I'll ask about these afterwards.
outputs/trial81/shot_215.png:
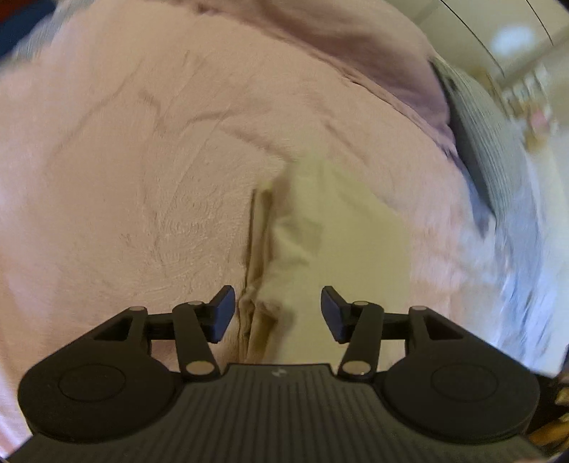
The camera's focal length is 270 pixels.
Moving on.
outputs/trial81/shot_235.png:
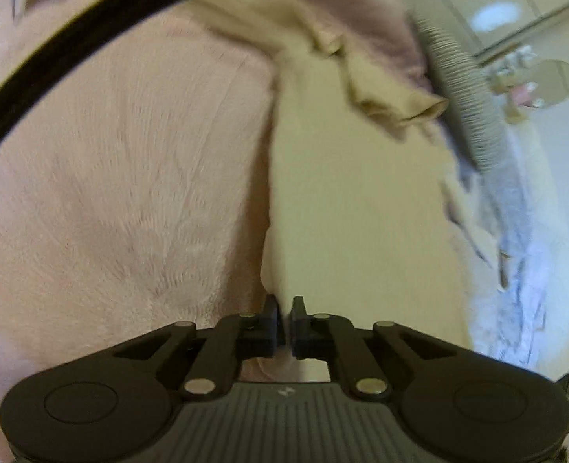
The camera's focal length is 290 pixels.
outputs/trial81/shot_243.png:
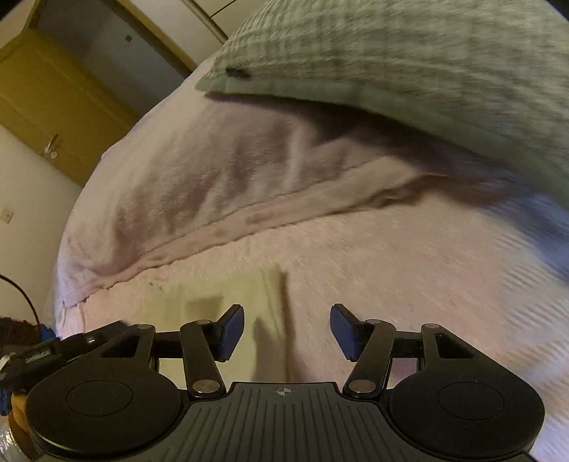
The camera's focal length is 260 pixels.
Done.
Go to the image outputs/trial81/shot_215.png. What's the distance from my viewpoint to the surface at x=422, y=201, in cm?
roughly 43.3 cm
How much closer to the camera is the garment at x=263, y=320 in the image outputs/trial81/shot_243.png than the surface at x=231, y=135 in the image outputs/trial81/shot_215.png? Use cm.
10.6 cm
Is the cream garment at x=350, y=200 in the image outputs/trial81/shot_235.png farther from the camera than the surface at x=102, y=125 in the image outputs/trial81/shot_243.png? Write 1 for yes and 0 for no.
0
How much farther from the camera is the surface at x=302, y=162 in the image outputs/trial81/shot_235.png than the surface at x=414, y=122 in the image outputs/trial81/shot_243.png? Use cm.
14.0 cm
